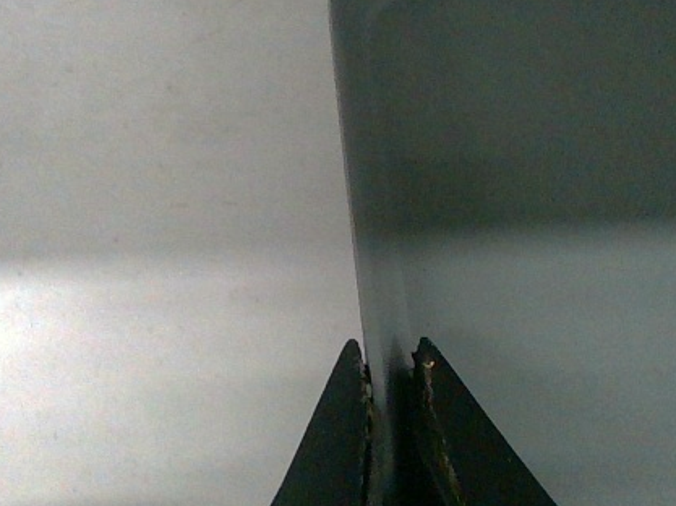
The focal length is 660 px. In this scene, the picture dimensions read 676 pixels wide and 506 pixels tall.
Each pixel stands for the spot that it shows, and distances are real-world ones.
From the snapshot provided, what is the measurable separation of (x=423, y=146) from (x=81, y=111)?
165mm

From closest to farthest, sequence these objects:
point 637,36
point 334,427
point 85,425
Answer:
1. point 334,427
2. point 637,36
3. point 85,425

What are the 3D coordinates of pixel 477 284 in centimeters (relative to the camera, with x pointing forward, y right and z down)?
(11.3, 2.4, 0.5)

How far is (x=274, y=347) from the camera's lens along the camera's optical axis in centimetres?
19.7

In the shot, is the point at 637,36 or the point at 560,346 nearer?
the point at 560,346

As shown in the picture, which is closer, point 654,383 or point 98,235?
point 654,383

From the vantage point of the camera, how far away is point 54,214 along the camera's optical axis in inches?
8.66

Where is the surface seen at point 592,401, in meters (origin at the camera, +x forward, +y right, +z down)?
(0.105, 0.040, 0.023)

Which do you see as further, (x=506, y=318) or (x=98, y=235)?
(x=98, y=235)

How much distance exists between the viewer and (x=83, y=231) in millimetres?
217

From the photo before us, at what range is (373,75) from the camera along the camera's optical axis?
5.41 inches

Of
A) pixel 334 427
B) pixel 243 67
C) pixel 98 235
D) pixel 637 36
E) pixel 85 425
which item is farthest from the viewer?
pixel 243 67

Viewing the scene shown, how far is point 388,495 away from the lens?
0.083 meters

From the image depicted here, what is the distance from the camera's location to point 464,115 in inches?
5.23

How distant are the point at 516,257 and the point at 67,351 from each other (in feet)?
0.453

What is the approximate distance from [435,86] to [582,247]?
4.5 centimetres

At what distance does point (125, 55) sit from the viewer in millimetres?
260

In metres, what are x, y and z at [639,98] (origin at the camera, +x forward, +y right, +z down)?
(0.139, 0.065, -0.033)

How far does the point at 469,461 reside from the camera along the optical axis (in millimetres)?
74

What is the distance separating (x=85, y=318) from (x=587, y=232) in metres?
0.148

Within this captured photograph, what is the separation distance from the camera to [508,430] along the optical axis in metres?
0.102

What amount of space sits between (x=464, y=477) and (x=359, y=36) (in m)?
0.102
